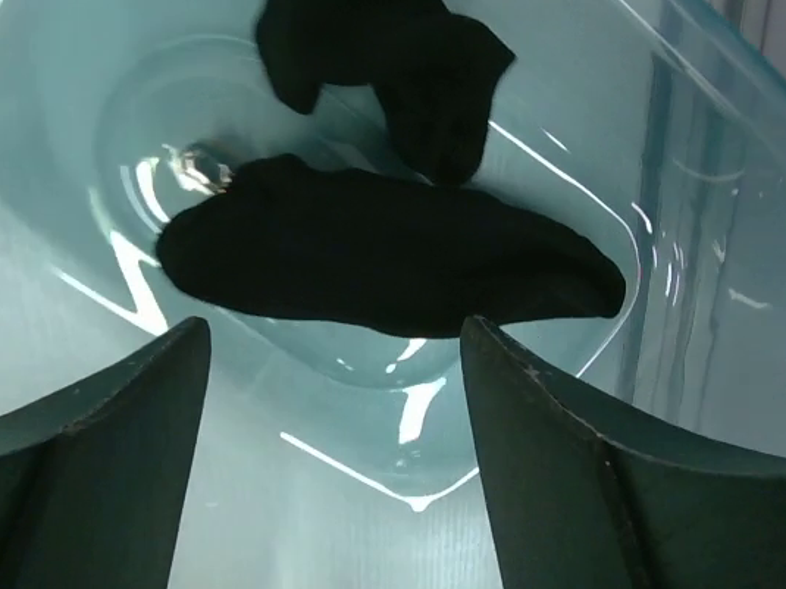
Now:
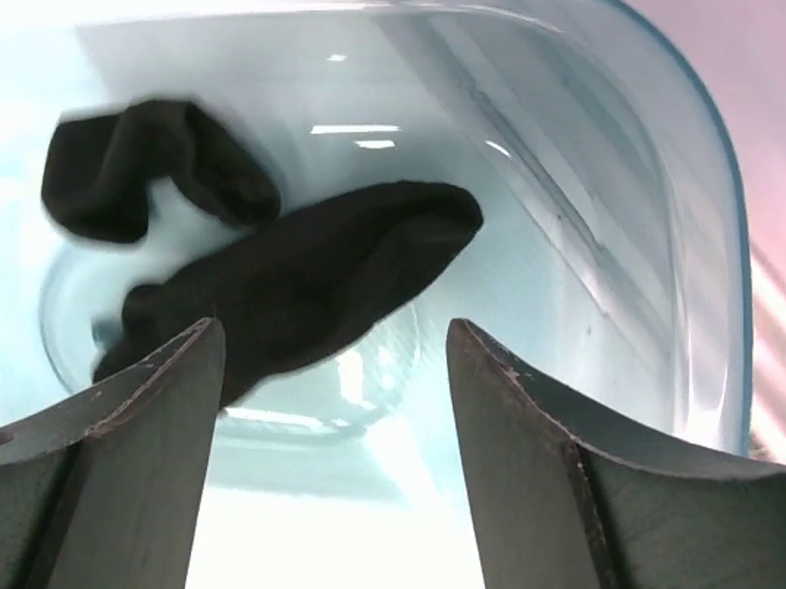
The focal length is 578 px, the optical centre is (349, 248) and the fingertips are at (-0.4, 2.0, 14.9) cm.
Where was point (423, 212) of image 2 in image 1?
[582, 278]
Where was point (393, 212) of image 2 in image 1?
[555, 256]
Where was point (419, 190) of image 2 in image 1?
[594, 259]
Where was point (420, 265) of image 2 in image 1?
[534, 304]
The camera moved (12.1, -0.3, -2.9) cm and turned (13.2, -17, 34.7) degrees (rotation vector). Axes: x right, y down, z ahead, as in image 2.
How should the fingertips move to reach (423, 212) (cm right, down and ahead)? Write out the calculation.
Same point in image 1: (582, 278)
Lens distortion: small
Corrected for the turn = (582, 278) rotated by (-13.2, 17, -34.7) degrees = (821, 199)
Shift in x = 821 - 423 = 398 px
Pixels from centre = 821 - 349 = 472 px
Depth = (focal length * move right - pixels from centre * move ahead) / shift = (578 * 12.1 - 472 * (-2.9)) / 398 = (6993.8 - (-1368.8)) / 398 = 8362.6 / 398 = 21.0 cm
Right of the camera = (x - centre x) * depth / focal length = (423 - 349) * 21.0 / 578 = 2.7 cm
Down from the camera = (y - centre y) * depth / focal length = (212 - 248) * 21.0 / 578 = -1.3 cm
From the fingertips = (right, down, depth) - fingertips = (2.7, -1.3, 21.0) - (-0.4, 2.0, 14.9) = (3.1, -3.3, 6.1) cm
Between the fingers? no
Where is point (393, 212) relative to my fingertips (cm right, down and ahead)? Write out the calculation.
Same point in image 1: (555, 256)
Lens distortion: small
Corrected for the turn = (555, 256) rotated by (-13.2, 17, -34.7) degrees = (772, 198)
Shift in x = 772 - 393 = 379 px
Pixels from centre = 772 - 349 = 423 px
Depth = (focal length * move right - pixels from centre * move ahead) / shift = (578 * 12.1 - 423 * (-2.9)) / 379 = (6993.8 - (-1226.7)) / 379 = 8220.5 / 379 = 21.7 cm
Right of the camera = (x - centre x) * depth / focal length = (393 - 349) * 21.7 / 578 = 1.7 cm
Down from the camera = (y - centre y) * depth / focal length = (212 - 248) * 21.7 / 578 = -1.4 cm
From the fingertips = (right, down, depth) - fingertips = (1.7, -1.4, 21.7) - (-0.4, 2.0, 14.9) = (2.1, -3.4, 6.8) cm
Between the fingers? no
